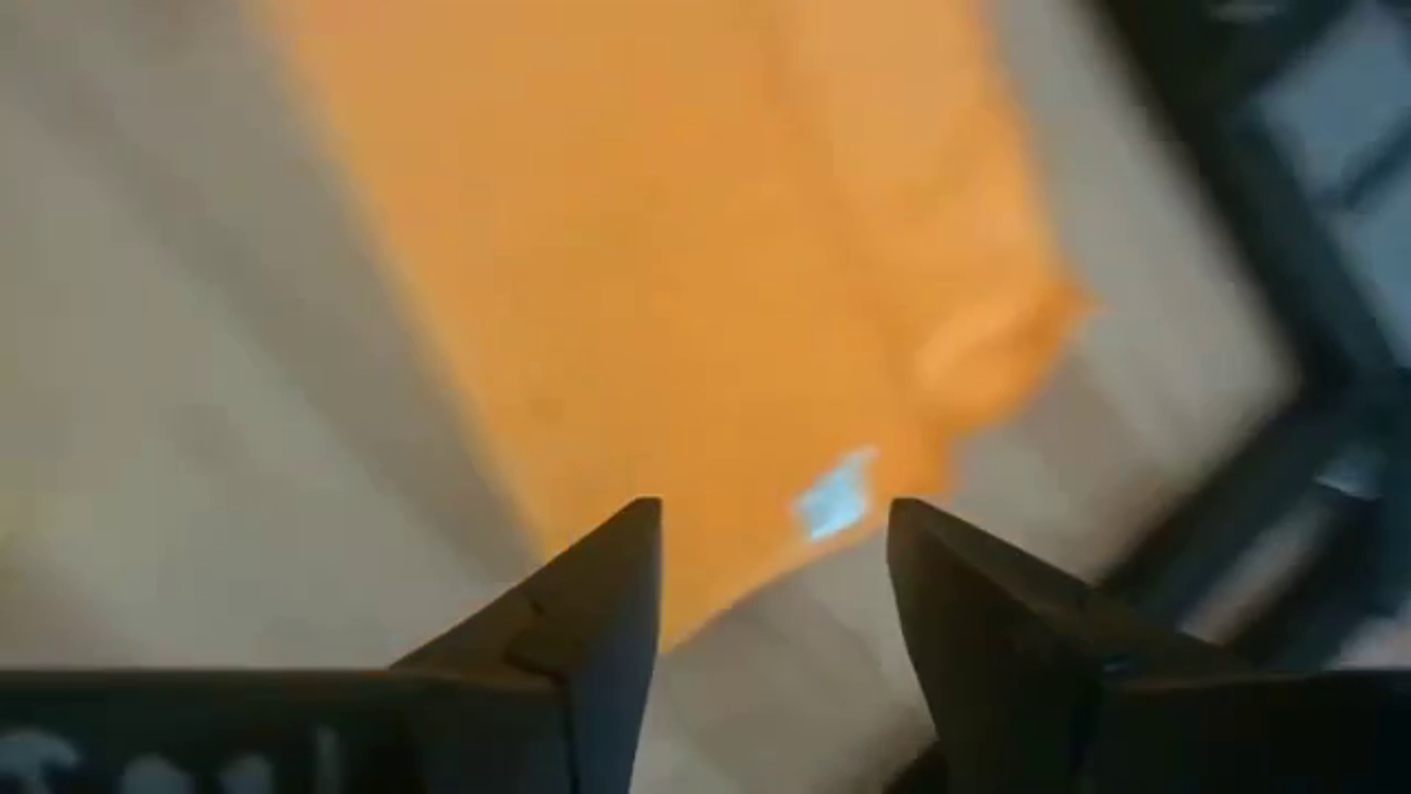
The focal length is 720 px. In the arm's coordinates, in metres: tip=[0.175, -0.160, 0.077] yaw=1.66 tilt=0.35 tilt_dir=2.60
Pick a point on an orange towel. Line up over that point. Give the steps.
Orange towel: pixel (693, 190)
Going straight down, the gripper lands at: (679, 443)
Error right in the image ~ 0.004 m
Error up in the image ~ 0.067 m
Image right, in the arm's axes = (cos(yaw), sin(yaw)) = (cos(1.66), sin(1.66)) = (-0.089, 0.996)
Image up, in the arm's axes = (-sin(yaw), cos(yaw)) = (-0.996, -0.089)
Move = error right * image right + error up * image up = 0.004 * (-0.089, 0.996) + 0.067 * (-0.996, -0.089) = (-0.067, -0.002) m
Goal = tip + move = (0.175, -0.160) + (-0.067, -0.002) = (0.108, -0.162) m
Distance to move = sqrt((-0.067)**2 + (-0.002)**2) = 0.067 m
Lined up already (within 0.02 m)? 0.067 >= 0.02, so no
